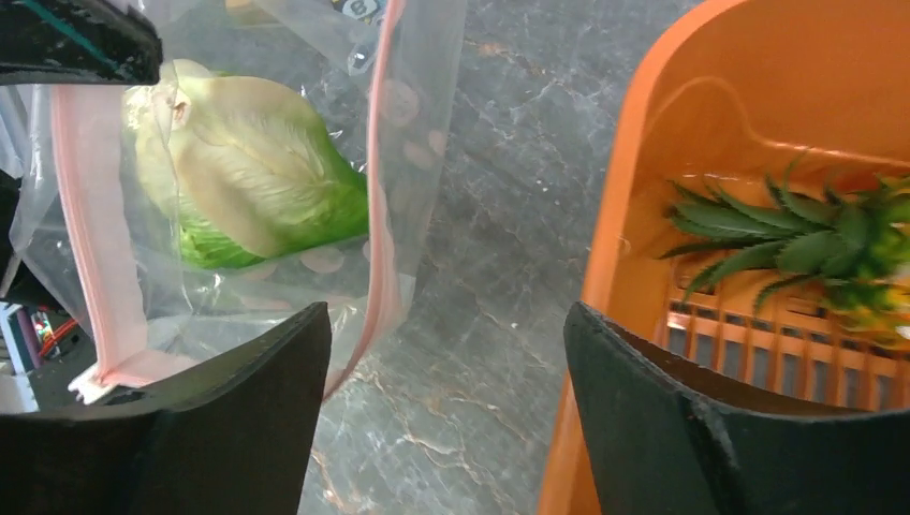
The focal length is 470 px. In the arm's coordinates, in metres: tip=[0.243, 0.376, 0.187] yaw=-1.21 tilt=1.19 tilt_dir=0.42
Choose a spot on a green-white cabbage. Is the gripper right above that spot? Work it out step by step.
Green-white cabbage: at (245, 172)
Spot straight below the gripper: (487, 358)
Gap right in the picture: about -0.110 m
Gap up in the picture: about 0.081 m
Picture right, in the arm's axes = (cos(yaw), sin(yaw)) = (cos(-1.21), sin(-1.21)) = (0.353, -0.936)
Picture up, in the arm's axes = (-sin(yaw), cos(yaw)) = (0.936, 0.353)
Move = gap right * picture right + gap up * picture up = -0.110 * (0.353, -0.936) + 0.081 * (0.936, 0.353) = (0.037, 0.132) m
New position = tip + move = (0.243, 0.376) + (0.037, 0.132) = (0.280, 0.508) m
Distance to move = sqrt(0.037^2 + 0.132^2) = 0.137 m
Lined up (within 0.02 m)? 0.137 >= 0.02, so no
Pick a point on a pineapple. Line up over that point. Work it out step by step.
Pineapple: at (828, 240)
Spot straight below the gripper: (487, 358)
Gap right in the picture: about 0.177 m
Gap up in the picture: about 0.048 m
Picture right, in the arm's axes = (cos(yaw), sin(yaw)) = (cos(-1.21), sin(-1.21)) = (0.353, -0.936)
Picture up, in the arm's axes = (-sin(yaw), cos(yaw)) = (0.936, 0.353)
Move = gap right * picture right + gap up * picture up = 0.177 * (0.353, -0.936) + 0.048 * (0.936, 0.353) = (0.107, -0.149) m
New position = tip + move = (0.243, 0.376) + (0.107, -0.149) = (0.350, 0.227) m
Distance to move = sqrt(0.107^2 + (-0.149)^2) = 0.183 m
Lined up before moving (within 0.02 m)? 0.183 >= 0.02, so no
